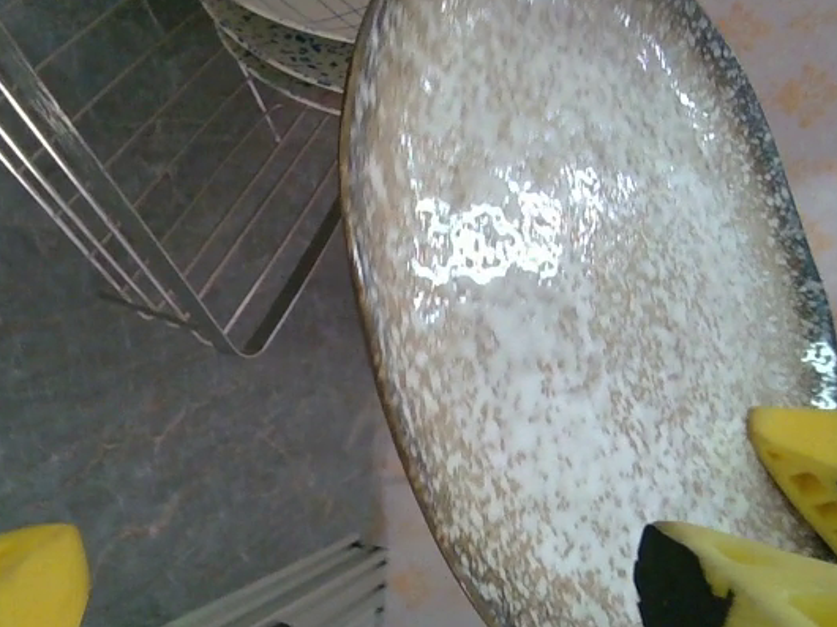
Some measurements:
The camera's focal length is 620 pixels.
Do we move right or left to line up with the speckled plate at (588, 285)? Right.
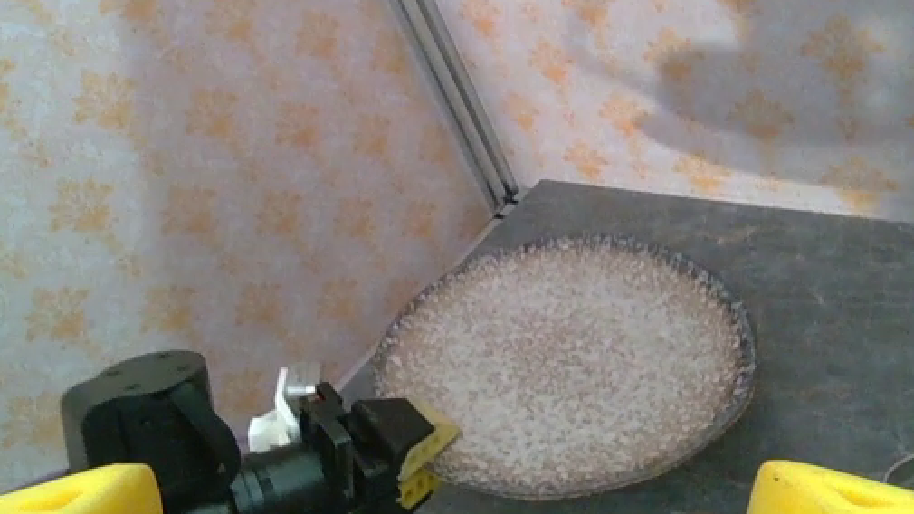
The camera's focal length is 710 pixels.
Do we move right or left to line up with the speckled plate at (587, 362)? Right.
